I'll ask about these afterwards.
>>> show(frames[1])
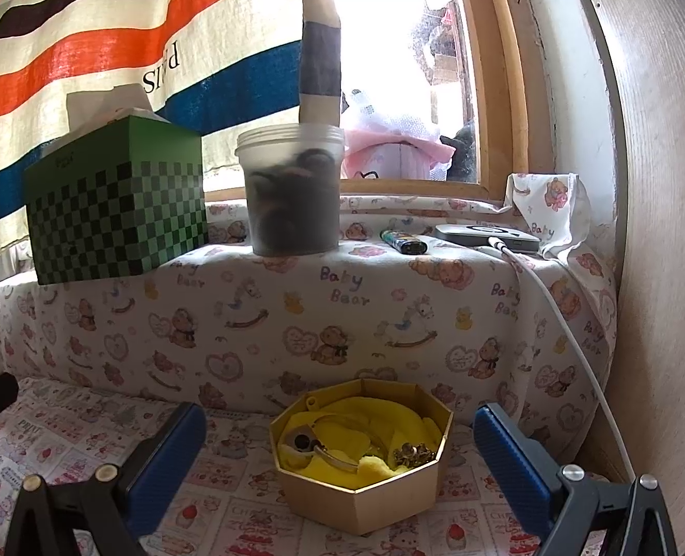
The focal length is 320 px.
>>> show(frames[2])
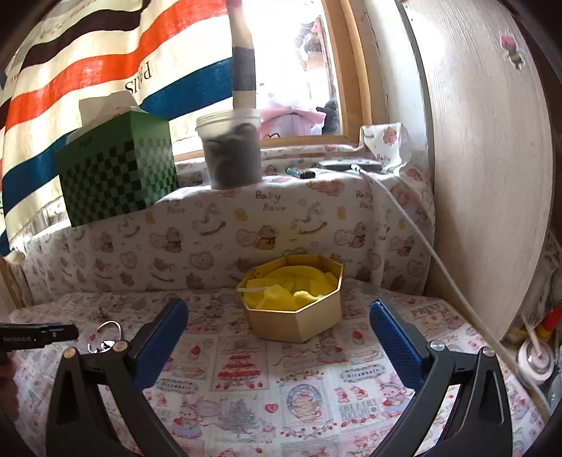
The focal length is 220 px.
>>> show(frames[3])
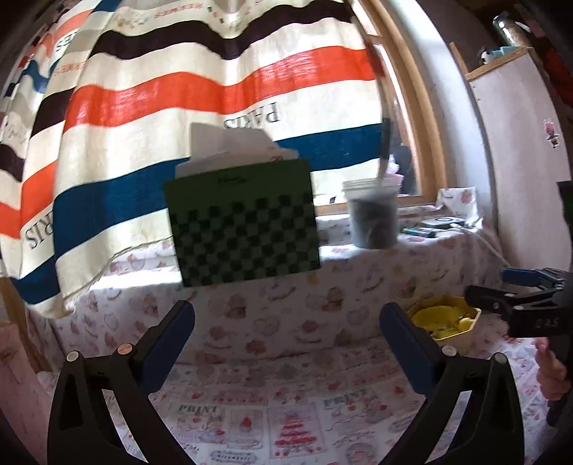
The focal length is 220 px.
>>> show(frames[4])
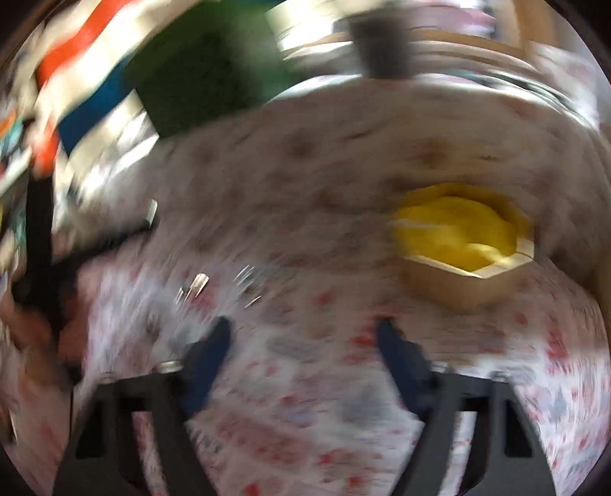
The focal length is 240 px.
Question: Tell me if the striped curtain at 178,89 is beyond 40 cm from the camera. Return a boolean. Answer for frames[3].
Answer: false

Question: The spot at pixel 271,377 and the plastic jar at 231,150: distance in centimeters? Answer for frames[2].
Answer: I'd say 25.8 cm.

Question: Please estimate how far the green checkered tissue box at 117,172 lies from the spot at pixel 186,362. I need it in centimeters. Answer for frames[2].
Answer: Around 23.9 cm.

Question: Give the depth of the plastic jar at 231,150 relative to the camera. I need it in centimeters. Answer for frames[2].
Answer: Looks like 25.5 cm.

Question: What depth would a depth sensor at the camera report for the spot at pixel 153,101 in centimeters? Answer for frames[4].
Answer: The depth is 18.5 cm.

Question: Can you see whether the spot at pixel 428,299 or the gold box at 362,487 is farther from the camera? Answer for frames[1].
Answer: I think the spot at pixel 428,299.

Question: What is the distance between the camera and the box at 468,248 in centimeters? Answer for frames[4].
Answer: That's 13.0 cm.

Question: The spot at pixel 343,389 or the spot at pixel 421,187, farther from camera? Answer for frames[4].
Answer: The more distant is the spot at pixel 421,187.

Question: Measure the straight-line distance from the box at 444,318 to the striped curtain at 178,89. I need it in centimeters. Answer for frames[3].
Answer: I get 53.2 cm.

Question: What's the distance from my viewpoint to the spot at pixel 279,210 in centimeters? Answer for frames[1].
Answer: It's about 23.9 cm away.

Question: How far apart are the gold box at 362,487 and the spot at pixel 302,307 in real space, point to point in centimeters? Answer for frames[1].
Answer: Looks like 13.4 cm.

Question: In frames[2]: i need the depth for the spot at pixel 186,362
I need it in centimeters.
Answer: That's 17.7 cm.

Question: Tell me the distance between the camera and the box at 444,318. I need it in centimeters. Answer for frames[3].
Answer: I'd say 26.3 cm.

